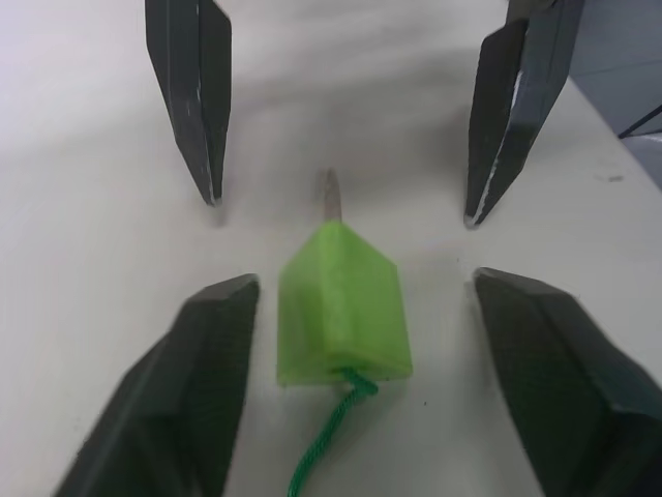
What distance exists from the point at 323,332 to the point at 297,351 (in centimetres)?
1.2

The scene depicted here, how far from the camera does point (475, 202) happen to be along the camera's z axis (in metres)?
0.104

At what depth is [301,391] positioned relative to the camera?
0.304ft

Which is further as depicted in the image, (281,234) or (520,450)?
(281,234)

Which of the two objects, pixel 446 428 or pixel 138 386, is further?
pixel 446 428

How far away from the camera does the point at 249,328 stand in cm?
8.9

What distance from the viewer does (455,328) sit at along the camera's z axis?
3.89 inches

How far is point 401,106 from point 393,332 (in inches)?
3.23

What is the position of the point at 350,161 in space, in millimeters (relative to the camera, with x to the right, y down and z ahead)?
(6, -27, 127)

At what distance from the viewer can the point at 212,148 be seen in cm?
10.4

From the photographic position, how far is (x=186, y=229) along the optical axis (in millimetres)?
118

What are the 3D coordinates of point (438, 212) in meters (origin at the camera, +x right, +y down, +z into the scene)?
(0.030, -0.010, 0.115)

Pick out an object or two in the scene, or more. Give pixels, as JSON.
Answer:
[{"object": "lace", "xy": [322, 449]}]

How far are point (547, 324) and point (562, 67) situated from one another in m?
0.061

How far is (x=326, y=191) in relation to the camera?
0.398 feet

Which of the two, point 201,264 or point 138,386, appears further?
point 201,264

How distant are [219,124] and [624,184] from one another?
0.115m

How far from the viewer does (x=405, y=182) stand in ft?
0.396
